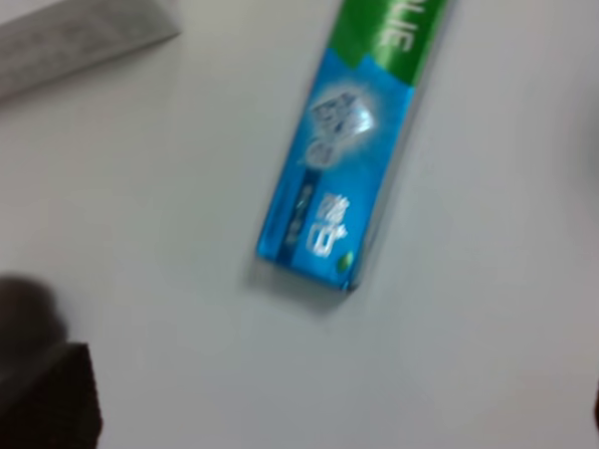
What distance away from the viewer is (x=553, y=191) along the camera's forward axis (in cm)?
32.7

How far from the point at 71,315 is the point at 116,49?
16.3cm

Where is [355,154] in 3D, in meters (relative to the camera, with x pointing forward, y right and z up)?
(0.314, 0.029, 0.036)

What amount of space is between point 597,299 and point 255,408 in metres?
0.191

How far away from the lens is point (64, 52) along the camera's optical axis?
36.4cm

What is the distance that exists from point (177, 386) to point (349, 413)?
0.326 feet

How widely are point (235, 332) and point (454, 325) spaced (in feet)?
0.403

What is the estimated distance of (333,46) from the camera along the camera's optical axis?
1.083 feet

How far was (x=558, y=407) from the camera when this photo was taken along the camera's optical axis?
1.011 ft

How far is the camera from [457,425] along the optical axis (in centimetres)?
31.7

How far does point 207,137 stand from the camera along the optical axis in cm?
37.5

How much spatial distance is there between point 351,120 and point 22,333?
20.1 cm

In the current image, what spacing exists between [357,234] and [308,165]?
0.045 meters

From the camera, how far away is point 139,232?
0.372 meters

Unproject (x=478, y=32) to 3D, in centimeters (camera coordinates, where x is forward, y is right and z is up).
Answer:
(34.9, 10.2, 10.9)

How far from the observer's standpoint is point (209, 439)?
0.341m

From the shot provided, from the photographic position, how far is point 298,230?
313 mm

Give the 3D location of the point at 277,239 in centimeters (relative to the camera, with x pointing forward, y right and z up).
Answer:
(31.5, -1.1, -0.8)
